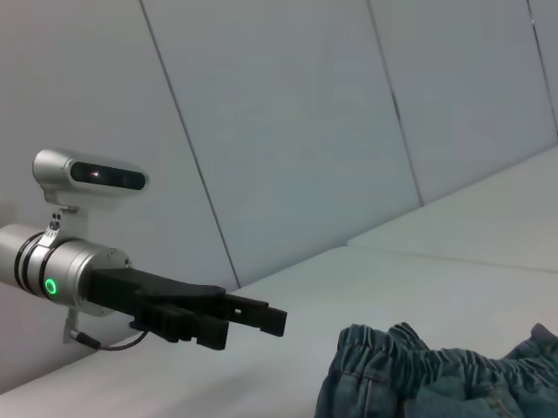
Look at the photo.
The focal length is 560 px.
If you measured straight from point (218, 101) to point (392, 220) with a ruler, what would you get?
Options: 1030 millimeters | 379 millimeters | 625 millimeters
379 millimeters
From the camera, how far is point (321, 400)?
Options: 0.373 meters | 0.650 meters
0.373 meters
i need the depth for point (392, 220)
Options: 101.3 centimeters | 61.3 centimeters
101.3 centimeters
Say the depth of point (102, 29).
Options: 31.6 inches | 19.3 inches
31.6 inches
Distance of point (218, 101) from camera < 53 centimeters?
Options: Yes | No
No
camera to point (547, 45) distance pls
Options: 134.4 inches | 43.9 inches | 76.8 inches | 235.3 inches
43.9 inches
